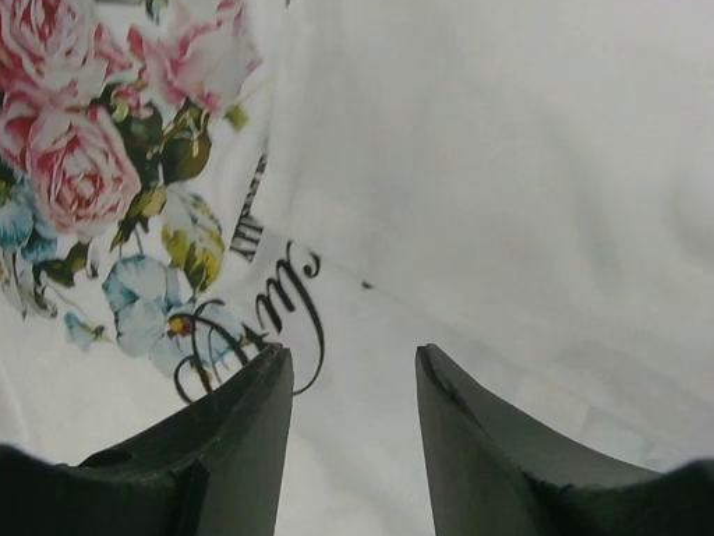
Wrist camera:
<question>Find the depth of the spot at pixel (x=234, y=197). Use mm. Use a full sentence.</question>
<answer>From the viewpoint of this photo, the spot at pixel (x=234, y=197) is 223 mm away.</answer>
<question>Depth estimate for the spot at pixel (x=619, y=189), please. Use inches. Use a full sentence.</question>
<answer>The distance from the camera to the spot at pixel (x=619, y=189) is 7.5 in.</answer>
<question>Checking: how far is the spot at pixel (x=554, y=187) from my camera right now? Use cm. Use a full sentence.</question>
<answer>The spot at pixel (x=554, y=187) has a depth from the camera of 19.5 cm.</answer>
